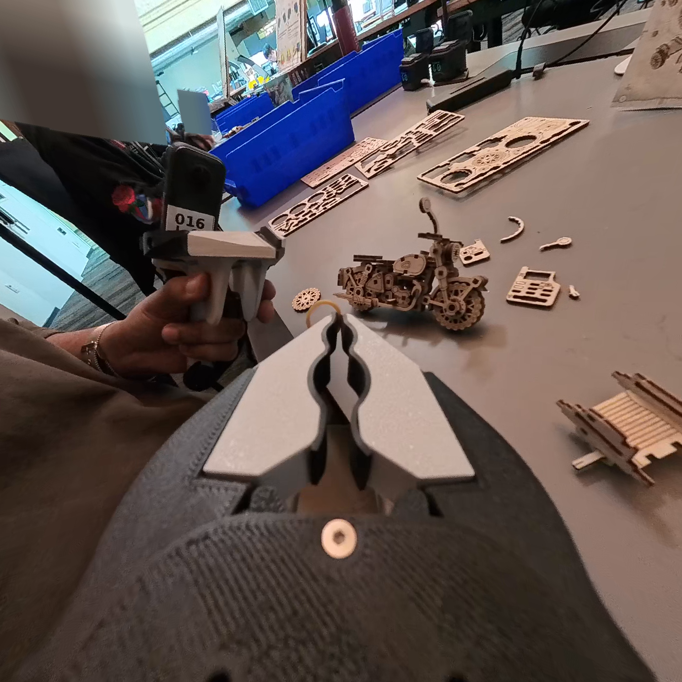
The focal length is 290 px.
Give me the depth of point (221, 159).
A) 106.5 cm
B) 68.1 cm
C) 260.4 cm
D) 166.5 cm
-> B
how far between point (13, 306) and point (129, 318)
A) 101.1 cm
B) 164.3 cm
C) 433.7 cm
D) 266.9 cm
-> C
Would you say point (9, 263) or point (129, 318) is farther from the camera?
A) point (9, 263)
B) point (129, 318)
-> A
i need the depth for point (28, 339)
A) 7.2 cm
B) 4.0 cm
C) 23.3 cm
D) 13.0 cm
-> C
